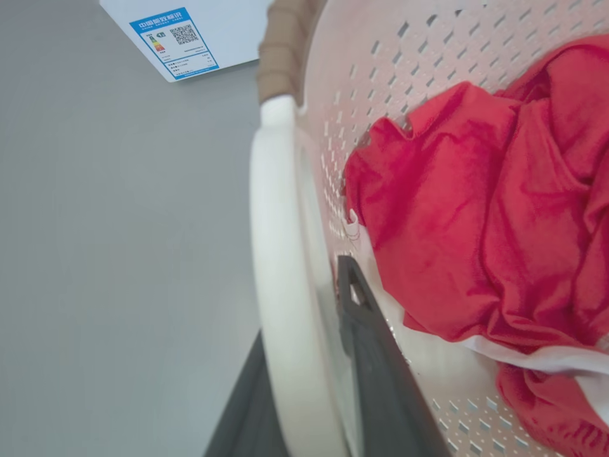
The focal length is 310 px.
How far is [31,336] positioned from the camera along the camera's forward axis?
8.35 inches

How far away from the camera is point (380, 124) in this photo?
16.0 centimetres

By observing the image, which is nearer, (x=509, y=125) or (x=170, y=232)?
(x=509, y=125)

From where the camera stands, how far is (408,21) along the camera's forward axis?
11.8 cm

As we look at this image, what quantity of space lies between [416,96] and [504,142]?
50mm

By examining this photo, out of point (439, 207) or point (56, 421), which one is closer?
point (439, 207)

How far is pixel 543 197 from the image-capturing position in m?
0.140

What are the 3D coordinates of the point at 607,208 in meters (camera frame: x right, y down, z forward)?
(0.132, -0.009, 0.123)

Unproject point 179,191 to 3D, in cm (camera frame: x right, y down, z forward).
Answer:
(-8.2, -2.4, 21.3)

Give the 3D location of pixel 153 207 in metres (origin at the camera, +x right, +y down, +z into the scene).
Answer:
(-0.099, -0.014, 0.213)

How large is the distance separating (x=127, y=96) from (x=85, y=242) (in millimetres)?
102

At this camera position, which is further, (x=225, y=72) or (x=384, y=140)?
(x=225, y=72)

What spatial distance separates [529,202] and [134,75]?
0.258m

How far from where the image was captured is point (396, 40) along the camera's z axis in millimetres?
125

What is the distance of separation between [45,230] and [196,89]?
0.457 ft

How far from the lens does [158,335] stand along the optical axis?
20.8cm

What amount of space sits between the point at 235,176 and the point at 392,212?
110 millimetres

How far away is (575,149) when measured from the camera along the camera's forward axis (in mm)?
133

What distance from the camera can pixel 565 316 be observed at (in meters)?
0.132

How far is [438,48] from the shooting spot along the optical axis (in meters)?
0.136

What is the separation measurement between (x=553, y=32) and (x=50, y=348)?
1.127 ft
